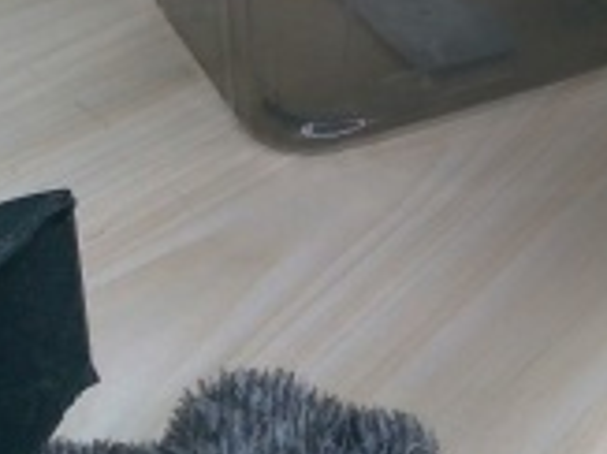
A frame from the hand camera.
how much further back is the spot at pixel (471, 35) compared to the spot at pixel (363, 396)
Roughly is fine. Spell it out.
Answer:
two inches
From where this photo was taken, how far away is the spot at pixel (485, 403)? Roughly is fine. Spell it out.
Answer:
eight inches
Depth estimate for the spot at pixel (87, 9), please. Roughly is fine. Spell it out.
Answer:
thirteen inches
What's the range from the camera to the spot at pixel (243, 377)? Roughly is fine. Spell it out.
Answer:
seven inches
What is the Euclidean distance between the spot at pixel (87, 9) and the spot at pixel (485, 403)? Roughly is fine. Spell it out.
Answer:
nine inches
